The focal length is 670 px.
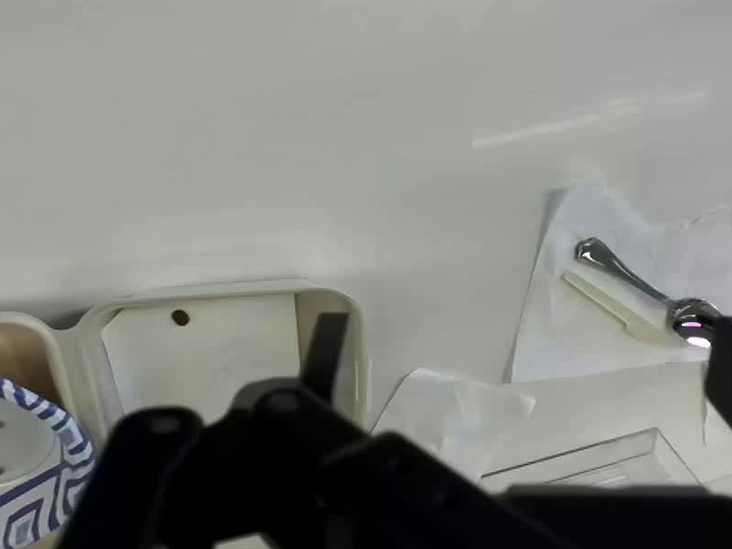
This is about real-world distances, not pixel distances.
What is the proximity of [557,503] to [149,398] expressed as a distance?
0.398 metres

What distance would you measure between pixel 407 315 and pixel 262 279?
0.344 ft

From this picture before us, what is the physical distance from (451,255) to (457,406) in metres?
0.141

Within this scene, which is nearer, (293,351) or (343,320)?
(343,320)

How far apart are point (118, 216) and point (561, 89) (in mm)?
265

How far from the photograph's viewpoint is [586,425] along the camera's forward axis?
1.875 ft

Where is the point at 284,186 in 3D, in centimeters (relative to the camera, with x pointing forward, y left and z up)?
(38.7, 4.6, 5.1)

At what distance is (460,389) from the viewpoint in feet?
1.673

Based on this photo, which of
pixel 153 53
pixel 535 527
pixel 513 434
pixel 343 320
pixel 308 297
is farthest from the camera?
pixel 513 434

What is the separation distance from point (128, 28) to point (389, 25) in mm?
128

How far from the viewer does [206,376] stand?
0.449 meters

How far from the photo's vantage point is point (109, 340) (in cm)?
41.6

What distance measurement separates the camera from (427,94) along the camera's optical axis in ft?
1.228

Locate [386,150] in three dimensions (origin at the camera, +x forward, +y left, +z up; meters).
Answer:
(0.388, -0.012, 0.073)

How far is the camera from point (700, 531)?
0.086 m

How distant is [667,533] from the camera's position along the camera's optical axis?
8.6 centimetres

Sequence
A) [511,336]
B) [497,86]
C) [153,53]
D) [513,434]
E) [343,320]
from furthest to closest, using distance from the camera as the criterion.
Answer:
[513,434], [511,336], [497,86], [153,53], [343,320]

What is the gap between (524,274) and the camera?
1.518ft

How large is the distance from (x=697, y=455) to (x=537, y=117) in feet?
1.400

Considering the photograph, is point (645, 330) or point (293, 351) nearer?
point (293, 351)

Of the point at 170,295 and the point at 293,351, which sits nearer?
the point at 170,295

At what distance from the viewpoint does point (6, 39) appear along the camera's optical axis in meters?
0.316

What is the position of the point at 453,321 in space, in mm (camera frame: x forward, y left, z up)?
(473, -62, -33)
